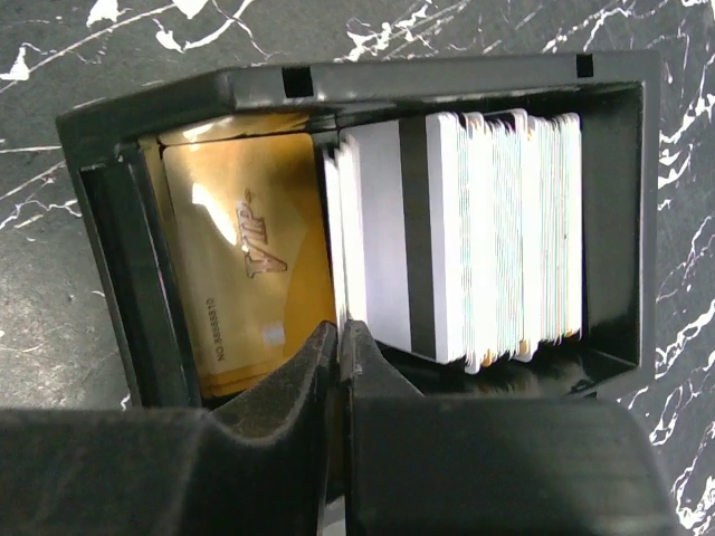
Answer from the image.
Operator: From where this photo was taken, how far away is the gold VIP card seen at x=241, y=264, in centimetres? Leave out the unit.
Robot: 17.8
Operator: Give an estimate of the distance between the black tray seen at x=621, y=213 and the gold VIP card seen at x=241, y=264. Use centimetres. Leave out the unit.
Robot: 13.9
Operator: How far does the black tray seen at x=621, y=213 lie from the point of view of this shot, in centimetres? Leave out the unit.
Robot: 17.3
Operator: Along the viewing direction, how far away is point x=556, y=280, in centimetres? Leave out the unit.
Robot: 18.2
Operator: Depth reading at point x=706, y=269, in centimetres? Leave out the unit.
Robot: 30.7
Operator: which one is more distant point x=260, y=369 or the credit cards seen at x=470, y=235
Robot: point x=260, y=369
